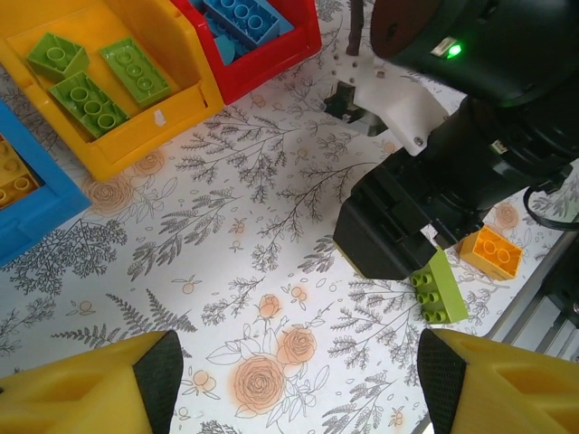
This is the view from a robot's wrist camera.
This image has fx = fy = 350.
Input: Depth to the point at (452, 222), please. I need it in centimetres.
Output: 19.4
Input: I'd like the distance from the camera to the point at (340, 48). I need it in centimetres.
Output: 38.8
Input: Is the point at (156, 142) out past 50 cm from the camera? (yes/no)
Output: No
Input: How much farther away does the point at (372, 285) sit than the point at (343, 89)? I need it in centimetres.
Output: 9.2
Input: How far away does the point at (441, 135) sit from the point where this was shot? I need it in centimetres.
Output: 18.9
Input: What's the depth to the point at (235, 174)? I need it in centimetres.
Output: 31.5
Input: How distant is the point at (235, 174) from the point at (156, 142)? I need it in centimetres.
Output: 7.1
